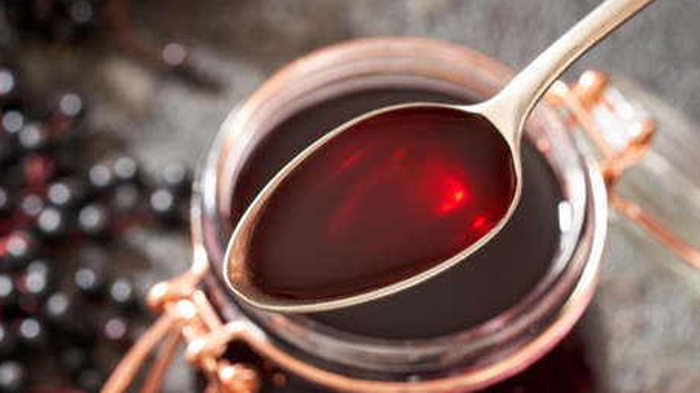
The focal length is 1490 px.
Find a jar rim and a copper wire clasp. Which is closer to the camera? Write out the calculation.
Jar rim: at (434, 352), depth ≈ 24.5 cm
Copper wire clasp: at (164, 349), depth ≈ 28.8 cm
Comparison: 24.5 < 28.8
Closer to the camera: jar rim
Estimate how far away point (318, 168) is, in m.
0.25
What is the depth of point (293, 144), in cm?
27.8
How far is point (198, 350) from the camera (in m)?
0.25
